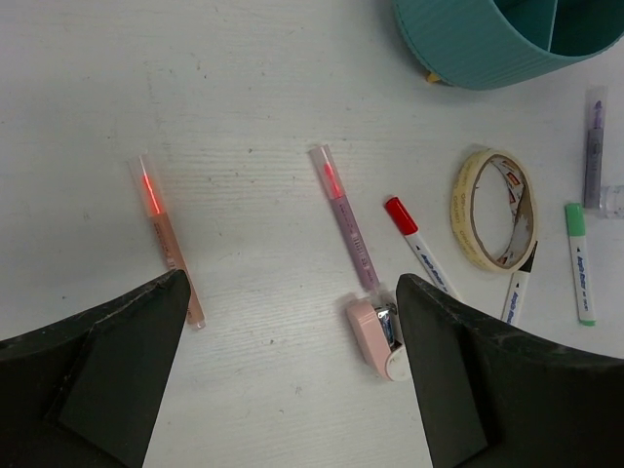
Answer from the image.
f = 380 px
the organizer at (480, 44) ahead of fingertips along the approach axis (centimeters): 15.7
approach-axis distance from fingertips to the pink pen at (322, 156) (centimeters): 13.7
the pink pen at (322, 156) offset from gripper (L/R) (centimeters): right: 1.7
sideways offset of the organizer from fingertips (centimeters): right: 11.1
